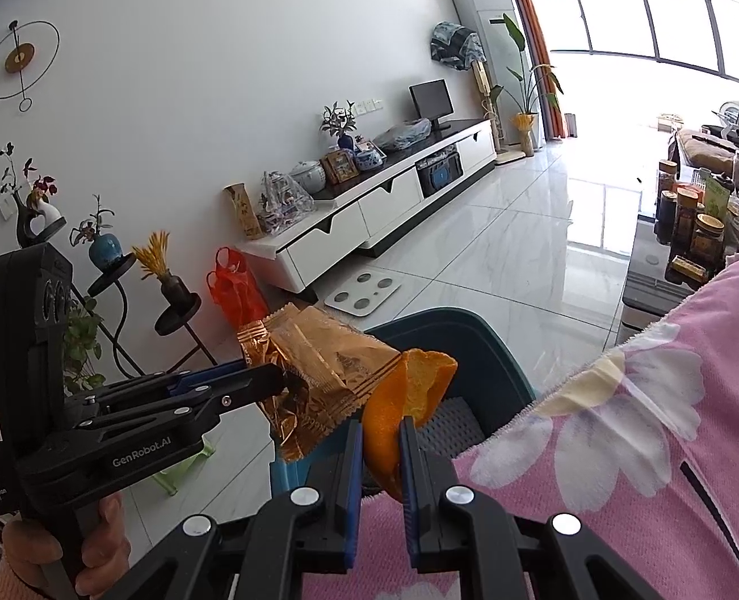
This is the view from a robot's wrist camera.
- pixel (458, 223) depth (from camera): 194 centimetres
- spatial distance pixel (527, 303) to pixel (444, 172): 115 centimetres
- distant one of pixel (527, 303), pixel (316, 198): pixel (316, 198)
